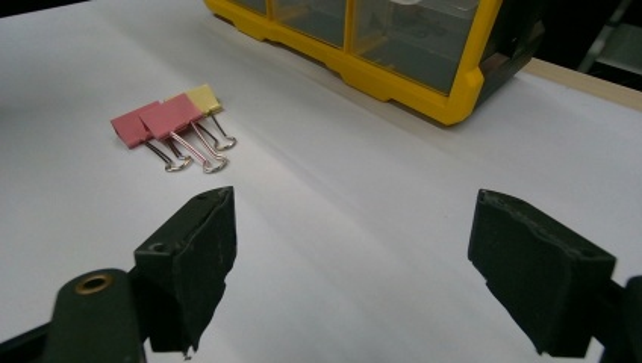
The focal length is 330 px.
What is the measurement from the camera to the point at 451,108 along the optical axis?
269mm

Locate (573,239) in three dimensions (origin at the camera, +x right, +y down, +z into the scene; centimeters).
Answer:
(5.3, 1.2, 6.8)

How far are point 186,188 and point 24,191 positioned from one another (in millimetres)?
120

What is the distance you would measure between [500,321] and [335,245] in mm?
99

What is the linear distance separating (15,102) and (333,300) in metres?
0.37

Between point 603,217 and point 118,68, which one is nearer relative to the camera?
point 603,217

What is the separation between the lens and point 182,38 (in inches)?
16.57

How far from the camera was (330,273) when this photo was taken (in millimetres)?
195

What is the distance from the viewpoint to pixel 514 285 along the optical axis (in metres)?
0.08

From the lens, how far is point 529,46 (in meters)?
0.31

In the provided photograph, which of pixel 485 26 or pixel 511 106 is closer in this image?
pixel 485 26

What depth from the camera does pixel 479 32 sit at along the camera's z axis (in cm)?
22.9

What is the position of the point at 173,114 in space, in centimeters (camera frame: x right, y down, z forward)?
(-12.1, -5.5, 26.9)

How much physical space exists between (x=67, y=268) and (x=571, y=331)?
245 millimetres

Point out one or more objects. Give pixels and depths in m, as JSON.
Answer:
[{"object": "clips", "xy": [173, 127], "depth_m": 0.264}]

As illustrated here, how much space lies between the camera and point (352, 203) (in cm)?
23.1

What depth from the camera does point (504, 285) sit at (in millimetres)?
84

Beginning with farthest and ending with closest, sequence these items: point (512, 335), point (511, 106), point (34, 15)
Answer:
1. point (34, 15)
2. point (511, 106)
3. point (512, 335)
